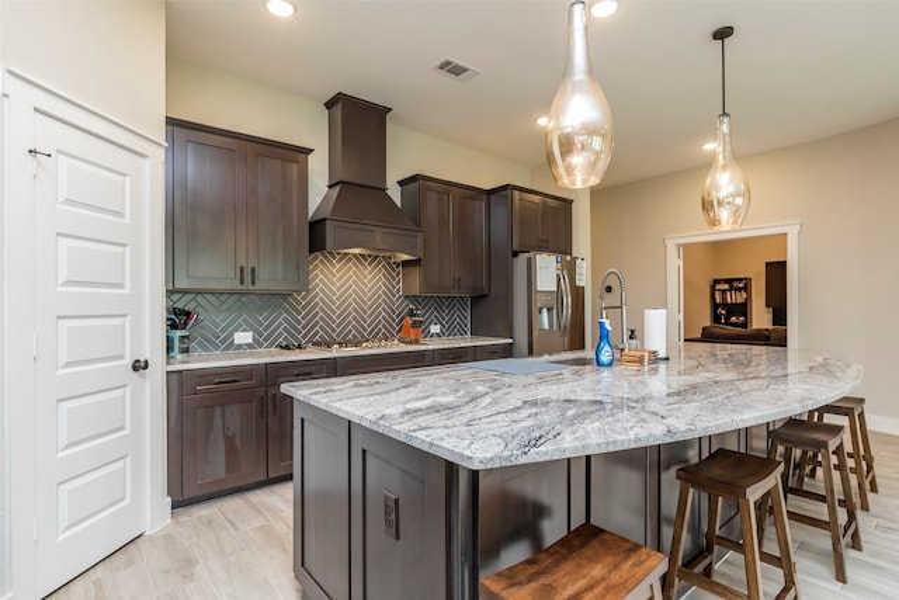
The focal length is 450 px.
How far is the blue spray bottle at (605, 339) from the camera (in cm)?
241.6
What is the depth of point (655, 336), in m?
2.598
